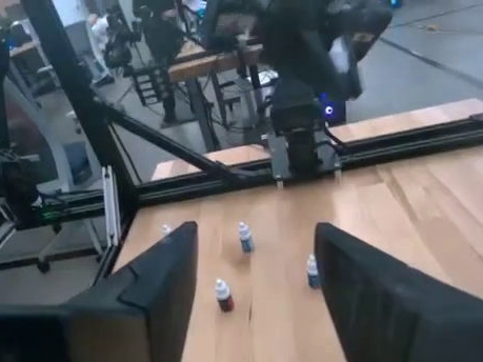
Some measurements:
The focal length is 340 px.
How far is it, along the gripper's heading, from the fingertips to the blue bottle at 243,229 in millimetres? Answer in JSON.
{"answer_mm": 361}
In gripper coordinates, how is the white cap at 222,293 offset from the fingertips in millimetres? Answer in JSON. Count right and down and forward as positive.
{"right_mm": -12, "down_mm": 216, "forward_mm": 259}
